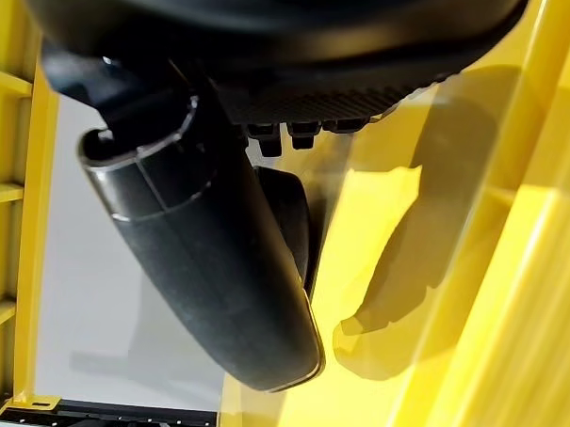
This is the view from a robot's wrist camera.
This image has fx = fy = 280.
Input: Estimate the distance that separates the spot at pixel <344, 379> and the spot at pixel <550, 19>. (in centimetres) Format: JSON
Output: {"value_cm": 14.1}
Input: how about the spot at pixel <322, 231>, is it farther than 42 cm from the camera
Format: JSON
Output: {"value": false}
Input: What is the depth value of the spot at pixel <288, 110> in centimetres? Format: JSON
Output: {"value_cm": 6.9}
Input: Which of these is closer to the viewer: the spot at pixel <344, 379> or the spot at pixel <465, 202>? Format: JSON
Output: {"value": "spot at pixel <465, 202>"}
